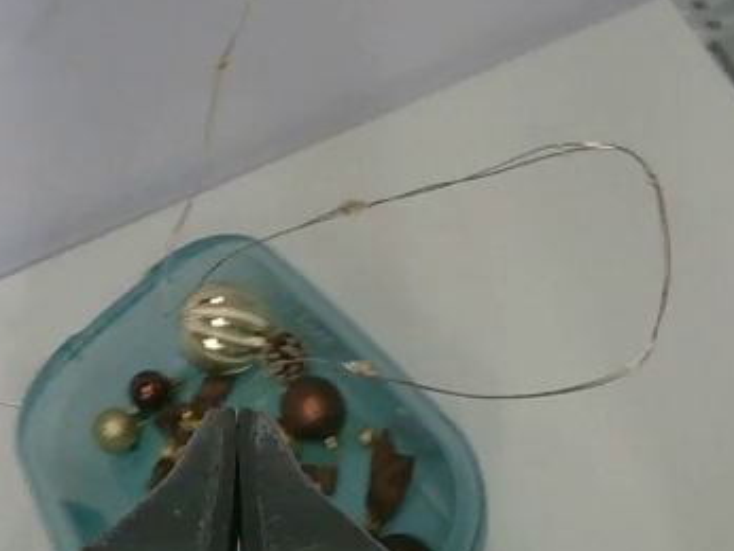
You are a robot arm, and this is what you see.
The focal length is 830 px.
**Question:** To fix the centring error on the silver-gold striped ball near (223, 316), should the camera be rotated left or right?
**Answer:** left

**Question:** Pulling the silver-gold striped ball near (223, 316) toward the side edge of the photo it's closest to: right or left?
**Answer:** left

